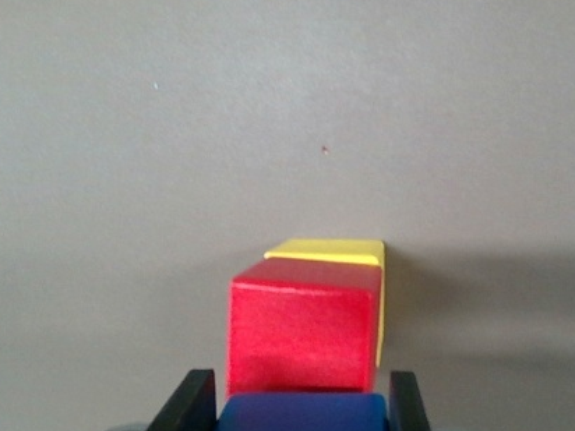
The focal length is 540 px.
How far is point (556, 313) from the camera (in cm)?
26.3
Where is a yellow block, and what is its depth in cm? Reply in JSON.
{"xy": [359, 251], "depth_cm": 23.7}
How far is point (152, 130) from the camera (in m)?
0.284
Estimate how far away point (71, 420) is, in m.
0.303
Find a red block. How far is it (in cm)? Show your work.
Location: (303, 321)
Opposite edges: (229, 324), (376, 332)
Span in pixels = √((376 − 229)² + (332 − 324)²) = 147 px
Physical span ≈ 4.9 cm
Distance from the camera = focal length × physical span ÷ span in pixels = 540 × 4.9 ÷ 147 = 18.0 cm
